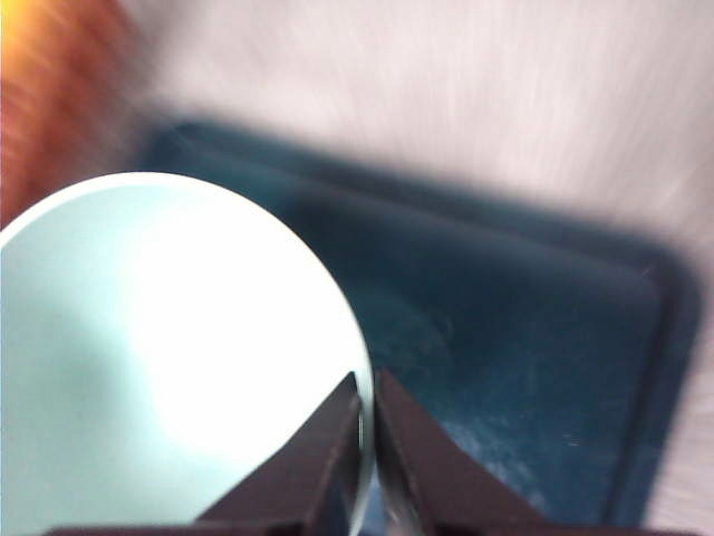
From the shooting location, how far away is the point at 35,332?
153 mm

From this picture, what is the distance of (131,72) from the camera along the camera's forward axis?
0.926 ft

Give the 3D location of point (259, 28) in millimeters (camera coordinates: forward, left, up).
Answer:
(270, 57, 127)

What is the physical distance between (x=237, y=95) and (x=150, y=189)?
14.9cm

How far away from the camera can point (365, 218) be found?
0.24 meters

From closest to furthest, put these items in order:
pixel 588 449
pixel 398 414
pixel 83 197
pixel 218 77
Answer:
pixel 398 414, pixel 83 197, pixel 588 449, pixel 218 77

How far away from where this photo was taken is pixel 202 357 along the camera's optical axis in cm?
17.4

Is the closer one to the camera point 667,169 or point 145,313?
point 145,313

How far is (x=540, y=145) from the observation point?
0.23m

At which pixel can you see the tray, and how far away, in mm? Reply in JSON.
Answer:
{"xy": [524, 336], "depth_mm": 212}

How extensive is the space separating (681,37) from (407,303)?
168 millimetres

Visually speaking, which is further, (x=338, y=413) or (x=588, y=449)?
(x=588, y=449)

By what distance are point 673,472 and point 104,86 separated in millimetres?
326

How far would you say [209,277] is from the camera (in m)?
0.17

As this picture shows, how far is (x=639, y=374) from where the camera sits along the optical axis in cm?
20.0

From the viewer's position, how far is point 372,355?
22.6cm

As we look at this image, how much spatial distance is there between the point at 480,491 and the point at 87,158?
282mm

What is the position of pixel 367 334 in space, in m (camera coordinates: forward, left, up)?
(0.228, -0.001, -0.031)
